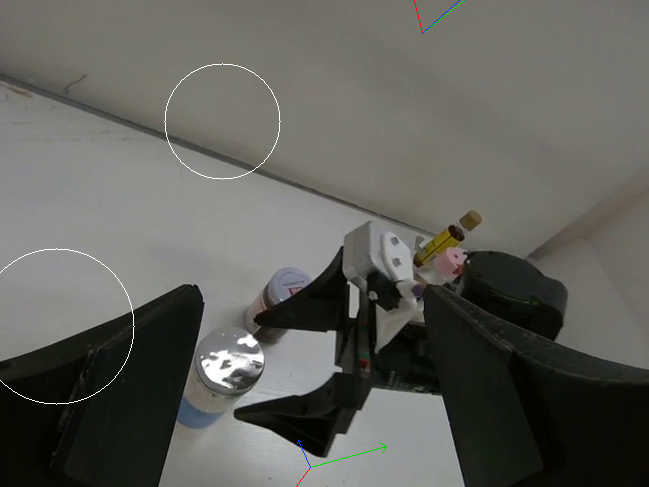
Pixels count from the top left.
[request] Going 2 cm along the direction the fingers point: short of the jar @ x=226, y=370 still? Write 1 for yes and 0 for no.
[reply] 1
